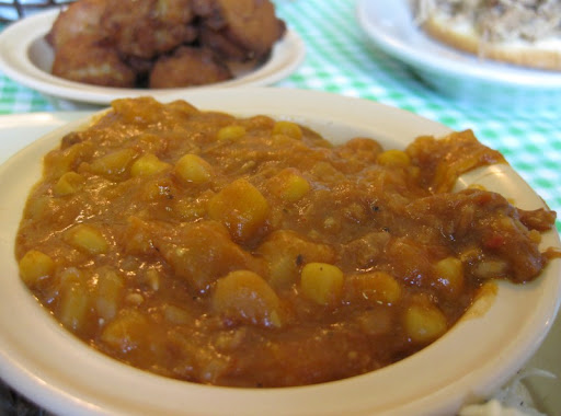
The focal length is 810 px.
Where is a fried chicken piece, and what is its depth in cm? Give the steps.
Position in the image: (92, 64)
Opposite edges: (57, 53), (135, 77)
Span in pixels = √((135 - 57)² + (77 - 53)²) = 82 px
Actual span ≈ 3.1 cm
Depth = focal length · actual span / span in pixels = 810 · 3.1 / 82 = 30.6 cm
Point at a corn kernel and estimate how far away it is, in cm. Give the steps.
Position in the image: (373, 288)
Opposite edges: (345, 286), (400, 289)
Span in pixels = √((400 - 345)² + (289 - 286)²) = 55 px
Actual span ≈ 1.1 cm
Depth = focal length · actual span / span in pixels = 810 · 1.1 / 55 = 16.2 cm
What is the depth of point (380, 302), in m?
0.167
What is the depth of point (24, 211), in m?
0.188
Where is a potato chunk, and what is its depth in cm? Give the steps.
Position in the image: (202, 253)
Opposite edges: (144, 231), (263, 267)
Span in pixels = √((263 - 144)² + (267 - 231)²) = 124 px
Actual span ≈ 2.6 cm
Depth = focal length · actual span / span in pixels = 810 · 2.6 / 124 = 17.0 cm
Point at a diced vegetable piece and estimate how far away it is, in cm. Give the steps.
Position in the image: (290, 256)
Opposite edges: (266, 261), (332, 249)
Span in pixels = √((332 - 266)² + (261 - 249)²) = 67 px
Actual span ≈ 1.4 cm
Depth = focal length · actual span / span in pixels = 810 · 1.4 / 67 = 16.9 cm
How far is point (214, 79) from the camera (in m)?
0.309
